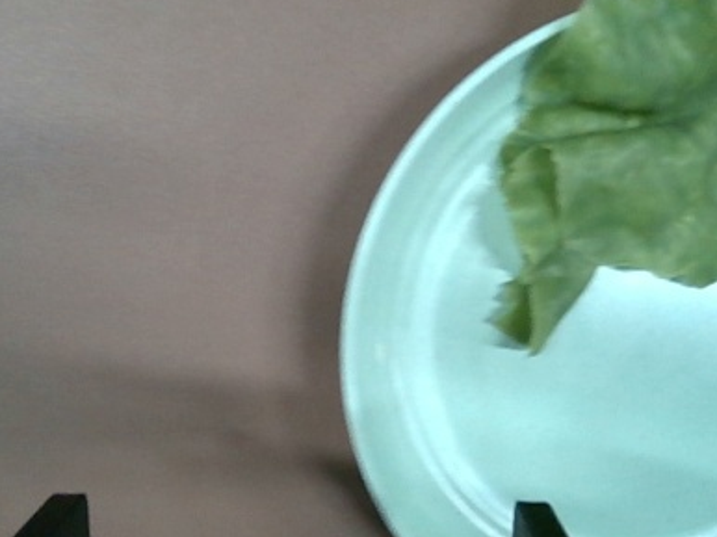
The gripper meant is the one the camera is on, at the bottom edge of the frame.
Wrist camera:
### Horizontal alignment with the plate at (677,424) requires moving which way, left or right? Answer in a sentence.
Relative to the gripper, the plate is on the right.

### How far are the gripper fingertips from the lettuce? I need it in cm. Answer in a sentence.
The lettuce sits 16.1 cm from the gripper's fingertips.

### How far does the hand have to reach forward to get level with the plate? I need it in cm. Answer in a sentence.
Ignoring sideways offset, the plate is ahead of the fingertips along the gripper's pointing direction by 6.6 cm.

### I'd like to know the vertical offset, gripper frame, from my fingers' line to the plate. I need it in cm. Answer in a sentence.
Aligning the fingers with the plate, as seen in the wrist camera, takes a vertical move of 0.5 cm up.

